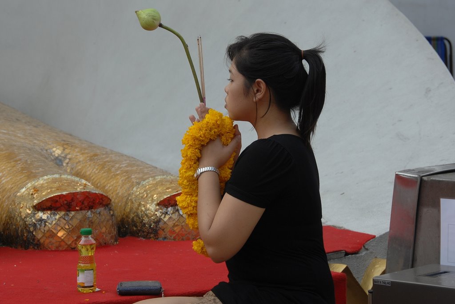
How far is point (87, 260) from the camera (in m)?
3.65
